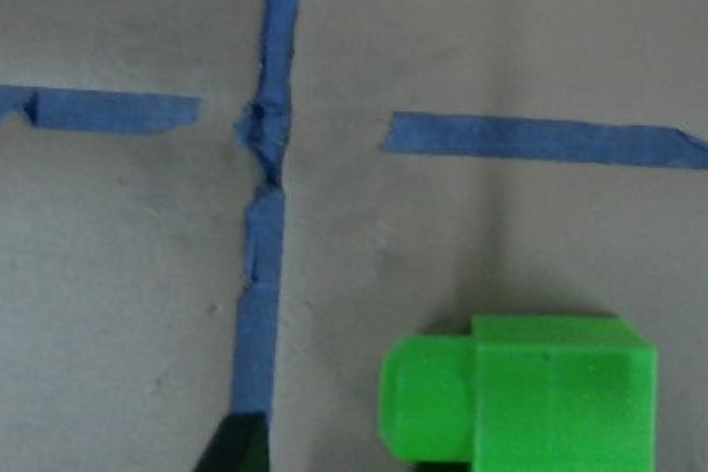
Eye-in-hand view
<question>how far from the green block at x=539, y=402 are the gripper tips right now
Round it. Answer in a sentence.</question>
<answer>From the fingertips, the distance to the green block at x=539, y=402 comes to 1 centimeter.</answer>
